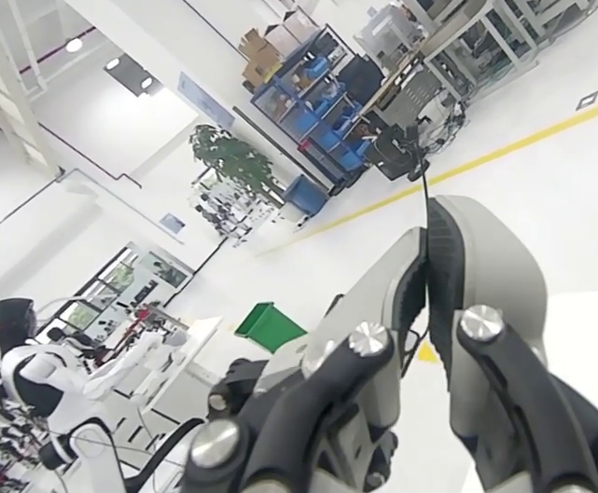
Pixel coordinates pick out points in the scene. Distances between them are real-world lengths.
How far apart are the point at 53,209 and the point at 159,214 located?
158.2 cm

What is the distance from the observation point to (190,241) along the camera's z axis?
914.9 centimetres

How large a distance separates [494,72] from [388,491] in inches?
148.46

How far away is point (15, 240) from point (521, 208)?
8.812 meters

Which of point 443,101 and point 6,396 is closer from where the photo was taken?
point 6,396

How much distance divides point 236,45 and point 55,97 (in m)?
4.791

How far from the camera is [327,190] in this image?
605.1 cm

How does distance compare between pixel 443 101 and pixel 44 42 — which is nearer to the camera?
pixel 443 101

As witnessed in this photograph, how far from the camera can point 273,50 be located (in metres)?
5.207

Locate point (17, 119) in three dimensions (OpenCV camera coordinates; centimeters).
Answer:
(-462.2, -228.8, 901.8)

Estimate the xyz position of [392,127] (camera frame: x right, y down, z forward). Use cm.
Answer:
(89.3, -112.7, 378.2)

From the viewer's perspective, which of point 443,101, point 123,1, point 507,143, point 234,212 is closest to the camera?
point 507,143

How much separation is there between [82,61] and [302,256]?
22.153 ft

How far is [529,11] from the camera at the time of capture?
3.065 meters

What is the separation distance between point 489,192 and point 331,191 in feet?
12.524

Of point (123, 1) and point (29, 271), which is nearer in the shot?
point (123, 1)

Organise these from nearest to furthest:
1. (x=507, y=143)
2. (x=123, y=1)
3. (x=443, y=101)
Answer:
1. (x=507, y=143)
2. (x=443, y=101)
3. (x=123, y=1)

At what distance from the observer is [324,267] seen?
407.5 centimetres

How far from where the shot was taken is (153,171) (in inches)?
358.54

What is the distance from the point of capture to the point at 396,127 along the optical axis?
3.783m

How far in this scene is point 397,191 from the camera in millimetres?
3799

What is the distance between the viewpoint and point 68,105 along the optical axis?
29.796 ft

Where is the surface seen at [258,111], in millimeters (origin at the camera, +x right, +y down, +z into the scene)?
(-437, -1785, 5730)
